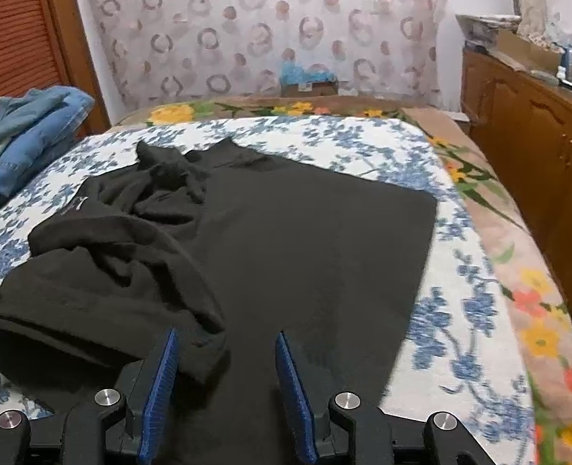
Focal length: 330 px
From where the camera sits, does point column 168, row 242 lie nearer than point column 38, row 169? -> Yes
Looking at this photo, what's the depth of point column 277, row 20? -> Approximately 176 cm
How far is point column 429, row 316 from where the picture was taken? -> Approximately 17 cm
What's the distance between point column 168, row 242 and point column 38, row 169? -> Approximately 35 cm
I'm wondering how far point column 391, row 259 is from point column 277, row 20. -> Approximately 205 cm
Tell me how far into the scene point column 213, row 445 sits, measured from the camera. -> Approximately 11 cm
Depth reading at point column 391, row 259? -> Approximately 20 cm
